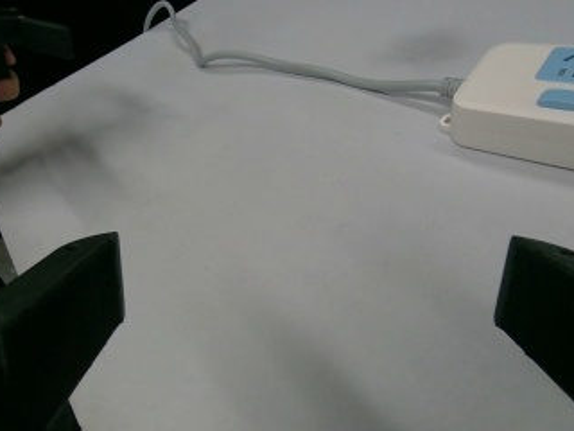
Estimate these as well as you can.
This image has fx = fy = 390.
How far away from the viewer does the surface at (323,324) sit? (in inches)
7.2 in
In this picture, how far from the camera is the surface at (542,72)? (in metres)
0.214 m
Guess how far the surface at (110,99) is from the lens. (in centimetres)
42.5 cm
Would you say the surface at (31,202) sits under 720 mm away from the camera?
Yes
